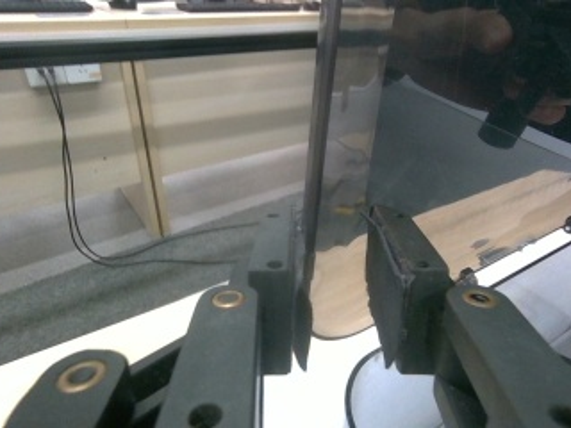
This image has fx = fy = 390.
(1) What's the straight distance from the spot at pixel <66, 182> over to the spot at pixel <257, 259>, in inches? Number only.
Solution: 48.9
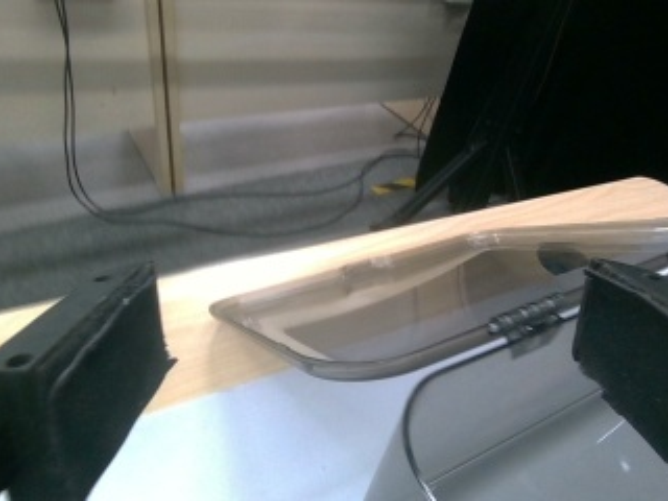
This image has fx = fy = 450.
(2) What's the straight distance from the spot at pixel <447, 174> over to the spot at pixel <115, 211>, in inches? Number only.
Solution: 39.6
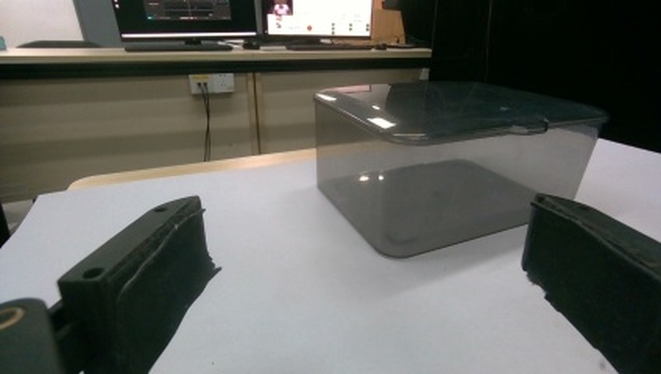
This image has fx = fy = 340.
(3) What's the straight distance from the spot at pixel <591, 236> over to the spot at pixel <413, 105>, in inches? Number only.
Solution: 9.1
